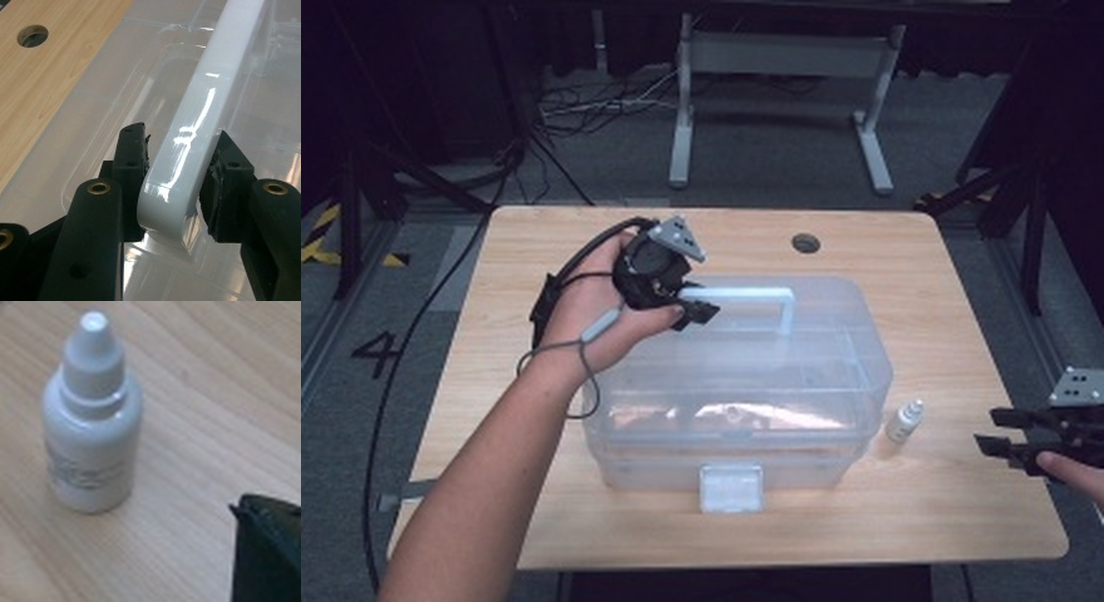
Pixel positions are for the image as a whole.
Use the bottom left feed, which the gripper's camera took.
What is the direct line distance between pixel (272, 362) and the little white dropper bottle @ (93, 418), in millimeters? I'd say 109 mm.
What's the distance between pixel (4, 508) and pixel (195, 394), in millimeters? Around 86 mm.
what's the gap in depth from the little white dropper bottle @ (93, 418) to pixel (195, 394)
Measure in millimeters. About 74 mm further away.
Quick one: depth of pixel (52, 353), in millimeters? About 262 mm from the camera.
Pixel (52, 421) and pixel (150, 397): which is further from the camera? It's pixel (150, 397).
